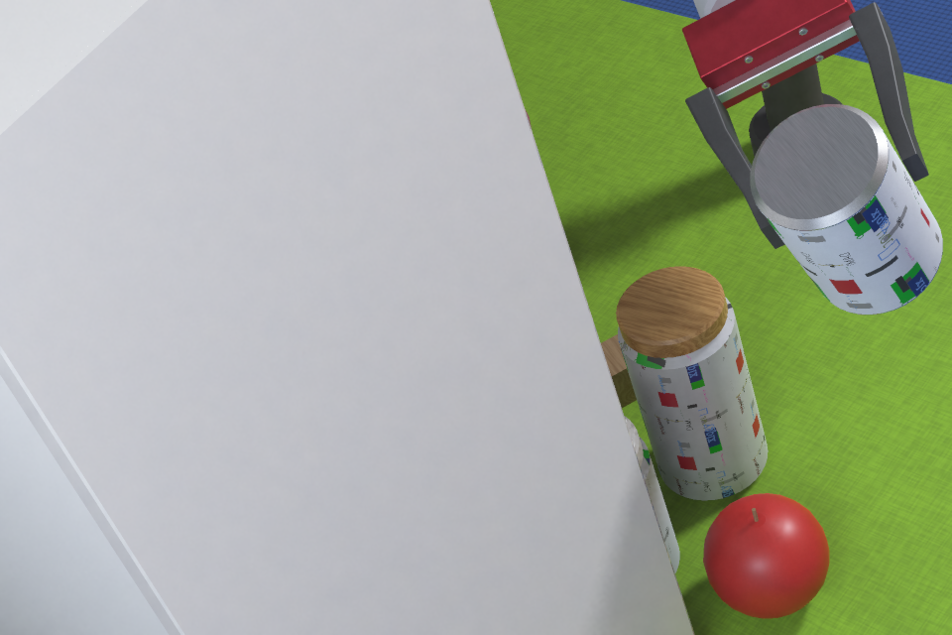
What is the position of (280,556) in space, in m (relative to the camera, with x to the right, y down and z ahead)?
(-0.081, 0.099, 0.783)

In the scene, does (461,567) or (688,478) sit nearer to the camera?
(461,567)

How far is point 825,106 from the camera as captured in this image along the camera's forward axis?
0.978 metres

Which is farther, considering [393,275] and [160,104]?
[393,275]

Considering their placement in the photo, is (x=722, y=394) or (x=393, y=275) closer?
(x=393, y=275)

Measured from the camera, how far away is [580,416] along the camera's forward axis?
0.942 m

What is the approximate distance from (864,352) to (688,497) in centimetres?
16.6

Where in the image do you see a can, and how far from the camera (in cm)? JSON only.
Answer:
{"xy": [847, 208], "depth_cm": 94.6}

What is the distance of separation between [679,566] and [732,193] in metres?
0.349

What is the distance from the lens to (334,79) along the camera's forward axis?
0.732 meters

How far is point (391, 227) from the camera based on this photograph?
78.4 cm

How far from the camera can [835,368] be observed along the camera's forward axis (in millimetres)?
1280

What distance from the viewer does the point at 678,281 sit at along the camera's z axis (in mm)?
1159

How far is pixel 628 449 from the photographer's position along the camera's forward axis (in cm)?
98.8

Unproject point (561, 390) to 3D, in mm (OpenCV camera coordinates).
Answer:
(42, 36, 922)

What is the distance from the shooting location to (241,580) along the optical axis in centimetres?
76.8

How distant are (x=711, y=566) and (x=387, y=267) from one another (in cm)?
42.0

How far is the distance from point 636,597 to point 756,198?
232mm
